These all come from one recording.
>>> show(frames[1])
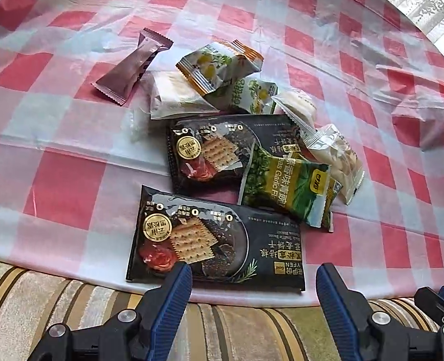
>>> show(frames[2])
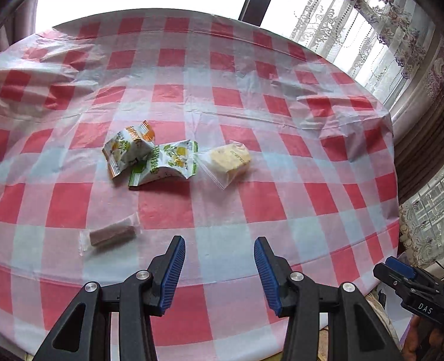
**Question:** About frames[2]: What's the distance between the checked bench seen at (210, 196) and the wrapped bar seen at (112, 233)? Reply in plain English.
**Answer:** From the checked bench seen at (210, 196) to the wrapped bar seen at (112, 233) it is 4.3in.

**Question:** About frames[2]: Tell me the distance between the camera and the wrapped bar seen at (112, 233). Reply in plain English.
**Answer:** Relative to the camera, the wrapped bar seen at (112, 233) sits at a depth of 5.4in.

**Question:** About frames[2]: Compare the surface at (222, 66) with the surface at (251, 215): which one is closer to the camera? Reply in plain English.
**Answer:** Comparing the surface at (222, 66) with the surface at (251, 215), the nearer to the camera is the surface at (251, 215).

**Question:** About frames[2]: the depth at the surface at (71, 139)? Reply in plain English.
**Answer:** Along the camera's viewing axis, the surface at (71, 139) is 7.5in out.

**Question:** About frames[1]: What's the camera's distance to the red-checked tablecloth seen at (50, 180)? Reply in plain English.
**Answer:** Measured from the camera, the red-checked tablecloth seen at (50, 180) is 6.3in away.

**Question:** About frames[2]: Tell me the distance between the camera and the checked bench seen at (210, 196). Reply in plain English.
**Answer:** The checked bench seen at (210, 196) has a depth from the camera of 7.8in.

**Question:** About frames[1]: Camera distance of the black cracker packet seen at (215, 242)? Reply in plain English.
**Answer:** The estimated depth of the black cracker packet seen at (215, 242) from the camera is 6.5in.

